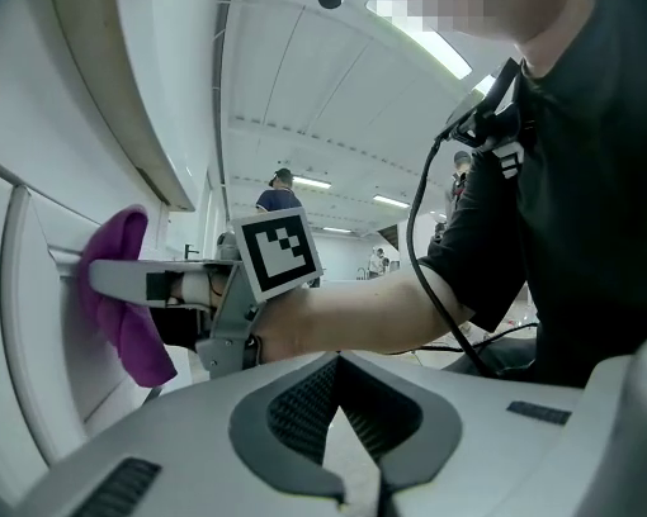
1. Estimate depth: pixel (382, 109). Roughly is fine. Tell me briefly.
It's roughly 2.2 m from the lens.
2. Along the viewing direction, how far away is pixel (178, 240)? Roughly is fine. Tell me briefly.
That's 0.8 m.
3. How far does pixel (365, 99) lie from the point of view of this shot? Roughly is fine. Tell me briefly.
Maybe 2.1 m.
4. Say how far pixel (178, 240) is from pixel (197, 112). Roughly is fine. Tell me briefly.
It's about 1.6 m.
5. What's the camera's distance to pixel (287, 167)? Roughly is fine. Tell me briefly.
It's roughly 3.8 m from the lens.
6. Let me check the distance from pixel (363, 107) to pixel (382, 109). Roughly is fine. Tell me briefly.
They're about 0.3 m apart.
7. How much further away from here is pixel (321, 170) than pixel (363, 107)? Roughly is fine. Tell me briefly.
It's 1.6 m deeper.
8. In this picture, how far from the camera is pixel (197, 112)? Roughly is fine. Tell me briefly.
Roughly 1.5 m from the viewpoint.
